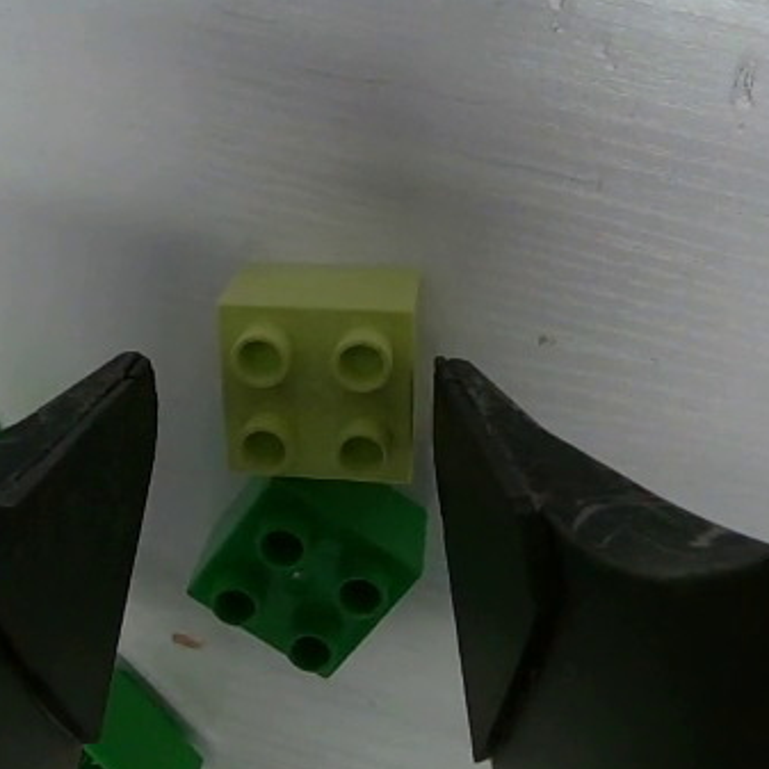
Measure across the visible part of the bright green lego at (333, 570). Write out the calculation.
Physical span ~ 3.3 cm
Opposite edges: (231, 508), (393, 606)
Span in pixels = sqrt((393 - 231)**2 + (606 - 508)**2) = 189 px
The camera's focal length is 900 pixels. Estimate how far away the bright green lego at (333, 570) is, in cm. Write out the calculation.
Distance from the camera = focal length * physical span / span in pixels = 900 * 3.3 / 189 = 15.7 cm
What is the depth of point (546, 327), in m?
0.156
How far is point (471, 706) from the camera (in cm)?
10.8
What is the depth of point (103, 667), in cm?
11.6
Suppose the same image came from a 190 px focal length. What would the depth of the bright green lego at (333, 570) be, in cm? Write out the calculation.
Distance from the camera = focal length * physical span / span in pixels = 190 * 3.3 / 189 = 3.3 cm
